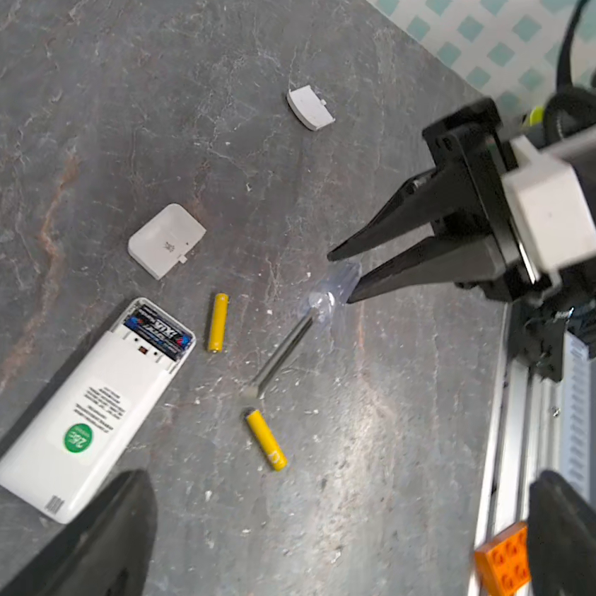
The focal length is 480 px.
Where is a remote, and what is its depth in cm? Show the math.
Position in the image: (97, 408)
Endpoints: (61, 383), (134, 435)
Span in the image = sqrt((134 - 61)^2 + (435 - 383)^2) = 90 px
Physical span ≈ 5.5 cm
Depth = focal length * physical span / span in the image = 480 * 5.5 / 90 = 29.3 cm
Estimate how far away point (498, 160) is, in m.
0.23
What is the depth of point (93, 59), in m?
0.43
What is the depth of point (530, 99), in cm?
74.5
